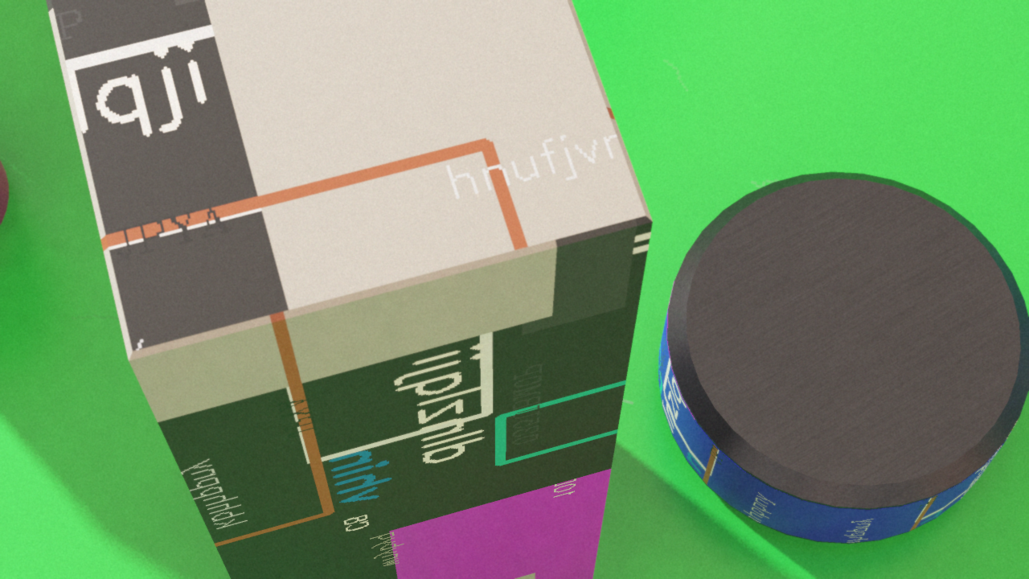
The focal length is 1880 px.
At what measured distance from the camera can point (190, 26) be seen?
10.49 inches

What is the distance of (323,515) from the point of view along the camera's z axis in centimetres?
32.4

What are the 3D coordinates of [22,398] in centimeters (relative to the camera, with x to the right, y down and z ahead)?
(-12.1, 2.7, 46.1)

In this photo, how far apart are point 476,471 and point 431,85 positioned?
8.8cm

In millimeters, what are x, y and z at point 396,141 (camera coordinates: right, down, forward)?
(-16, -20, 259)

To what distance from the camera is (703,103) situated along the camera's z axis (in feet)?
1.631

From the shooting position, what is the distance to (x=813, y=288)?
1.432 feet

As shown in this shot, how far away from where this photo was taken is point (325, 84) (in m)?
0.263

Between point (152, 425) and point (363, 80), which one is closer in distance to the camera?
point (363, 80)

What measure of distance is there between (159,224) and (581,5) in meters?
0.273

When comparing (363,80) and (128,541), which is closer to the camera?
(363,80)

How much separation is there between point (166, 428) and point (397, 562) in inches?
3.98

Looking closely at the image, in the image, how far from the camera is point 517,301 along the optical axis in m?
0.266

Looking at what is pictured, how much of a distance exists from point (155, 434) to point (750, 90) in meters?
0.179

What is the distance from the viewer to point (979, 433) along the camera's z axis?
0.422 m

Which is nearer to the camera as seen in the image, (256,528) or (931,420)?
(256,528)

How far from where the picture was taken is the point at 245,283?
250 mm

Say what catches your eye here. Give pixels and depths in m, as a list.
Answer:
- can [842,356]: 0.429 m
